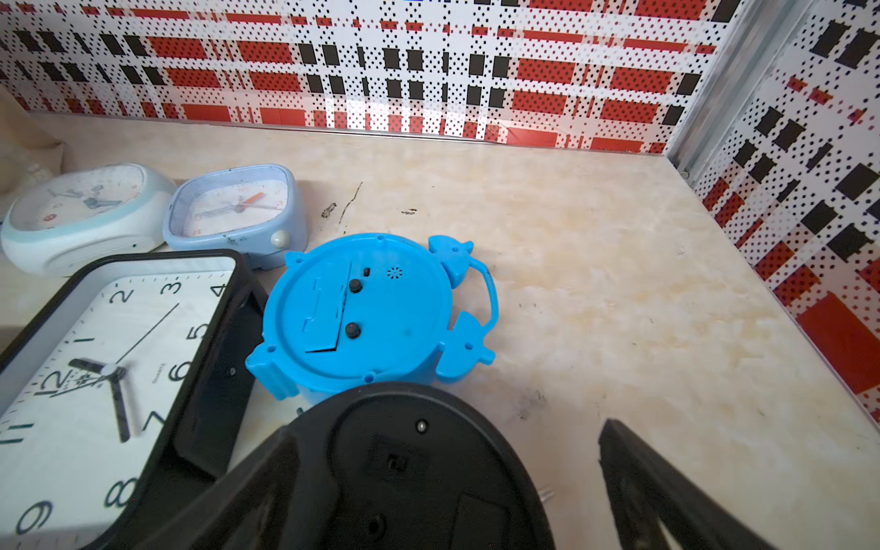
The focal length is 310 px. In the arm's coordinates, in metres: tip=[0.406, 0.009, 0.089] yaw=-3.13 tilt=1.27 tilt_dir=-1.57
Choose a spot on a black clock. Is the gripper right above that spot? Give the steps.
Black clock: pixel (96, 356)
Spot straight below the gripper: (441, 476)
Error right in the picture ≈ -0.184 m
Error up in the picture ≈ 0.052 m
Picture right, in the arm's axes = (cos(yaw), sin(yaw)) = (cos(-3.13), sin(-3.13)) = (-1.000, -0.012)
Picture up, in the arm's axes = (-sin(yaw), cos(yaw)) = (0.012, -1.000)
Move = error right × picture right + error up × picture up = -0.184 × (-1.000, -0.012) + 0.052 × (0.012, -1.000) = (0.185, -0.050) m
New position = tip + move = (0.406, 0.009) + (0.185, -0.050) = (0.591, -0.041) m
Distance to move = √(0.185² + (-0.050)²) = 0.192 m
Lined up (within 0.02 m)? 0.192 ≥ 0.02, so no
